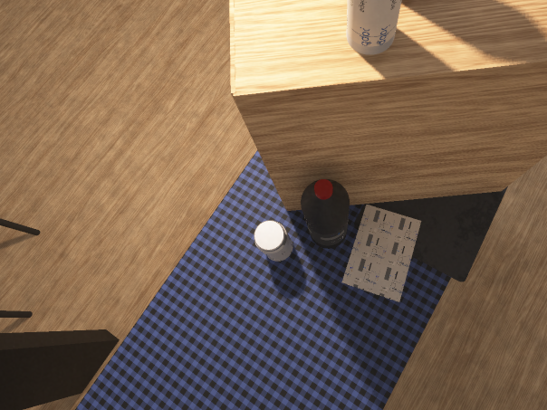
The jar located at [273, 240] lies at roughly 80 centimetres from the camera.
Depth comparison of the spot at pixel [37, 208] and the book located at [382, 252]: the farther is the spot at pixel [37, 208].
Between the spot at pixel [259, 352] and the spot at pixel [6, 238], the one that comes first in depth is the spot at pixel [259, 352].
